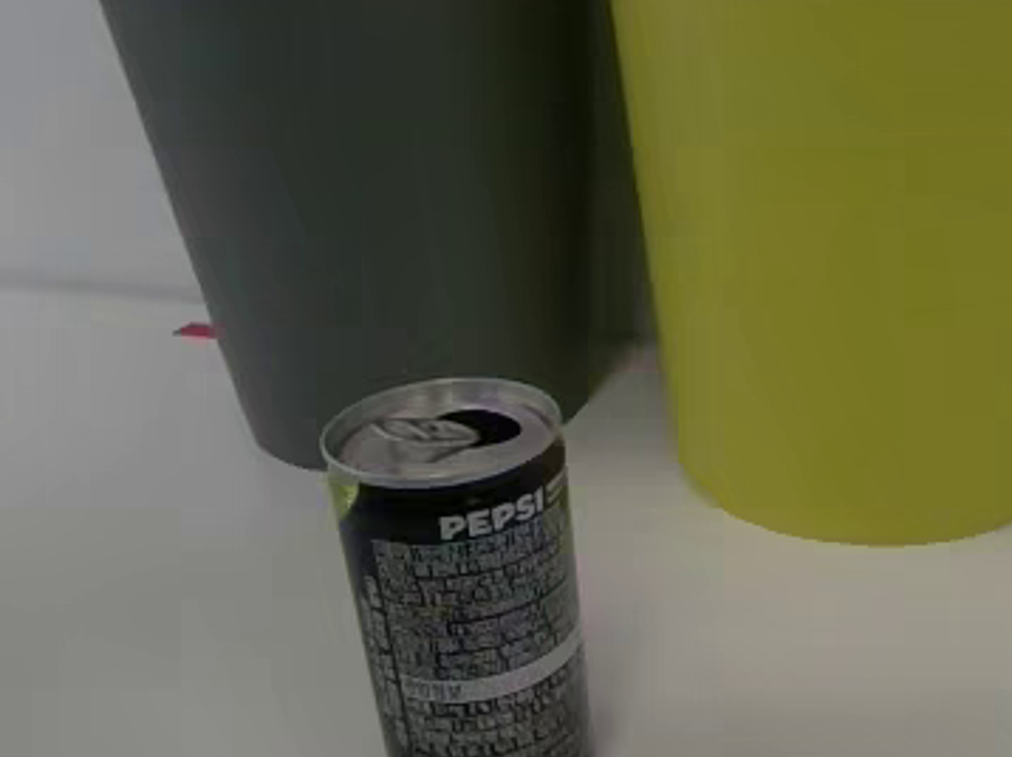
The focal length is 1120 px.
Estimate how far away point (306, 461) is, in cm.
46.2
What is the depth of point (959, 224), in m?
0.329
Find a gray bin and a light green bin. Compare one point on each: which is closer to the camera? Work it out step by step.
Gray bin: pixel (368, 128), depth: about 38.0 cm
Light green bin: pixel (891, 145), depth: about 31.6 cm
Depths: 31.6 < 38.0
Closer to the camera: light green bin
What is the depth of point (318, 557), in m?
0.400
